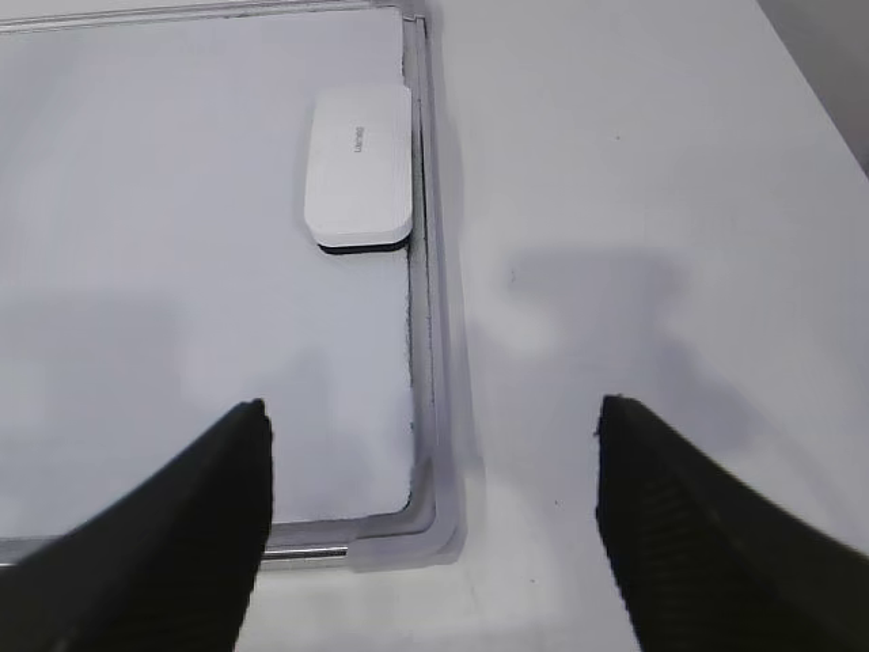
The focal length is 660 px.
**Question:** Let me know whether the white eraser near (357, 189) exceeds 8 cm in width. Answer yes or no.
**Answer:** No.

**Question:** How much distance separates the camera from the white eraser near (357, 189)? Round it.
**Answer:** ~38 cm.

